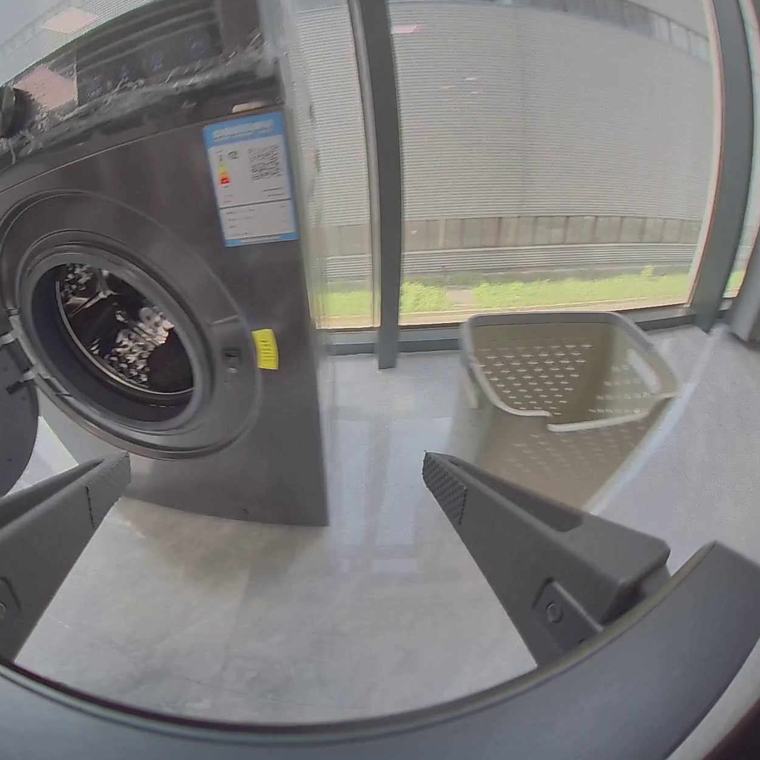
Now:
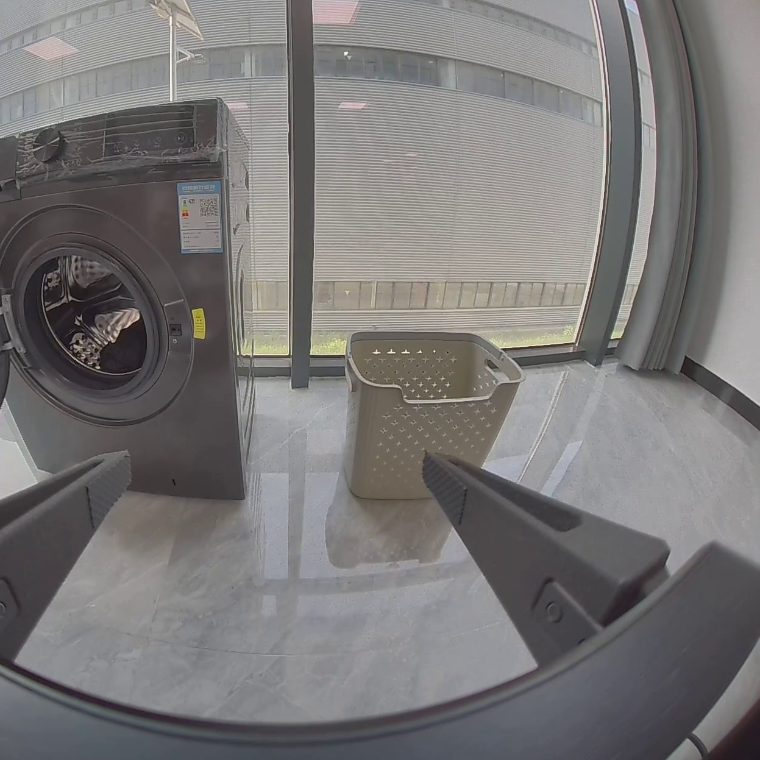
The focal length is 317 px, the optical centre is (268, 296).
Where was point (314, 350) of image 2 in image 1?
[401, 320]
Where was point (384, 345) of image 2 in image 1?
[506, 333]
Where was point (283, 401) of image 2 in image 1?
[369, 387]
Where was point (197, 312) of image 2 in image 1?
[261, 334]
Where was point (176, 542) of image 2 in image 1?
[250, 576]
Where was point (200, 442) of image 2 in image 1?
[276, 477]
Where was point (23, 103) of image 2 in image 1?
hidden
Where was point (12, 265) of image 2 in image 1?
[10, 281]
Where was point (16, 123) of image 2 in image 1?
hidden
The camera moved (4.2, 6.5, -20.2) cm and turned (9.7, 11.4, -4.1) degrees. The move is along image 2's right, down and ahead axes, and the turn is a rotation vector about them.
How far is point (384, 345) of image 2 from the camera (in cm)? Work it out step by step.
Match in image 1: (506, 333)
Lens distortion: too large to triangulate
Depth ~ 78.5 cm
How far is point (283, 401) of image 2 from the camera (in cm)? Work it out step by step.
Match in image 1: (369, 387)
Lens distortion: small
With the camera's turn undone = (369, 387) rotated by (-9.7, -11.4, 4.1) degrees = (298, 449)
Disparity in y = 449 - 401 = 48 px
Pixels from centre = 449 - 296 = 153 px
Depth = (focal length * move down - pixels from centre * move ahead) / disparity = (317 * 6.5 - 153 * (-20.2)) / 48 = (2060.5 - (-3090.6)) / 48 = 5151.1 / 48 = 107.3 cm
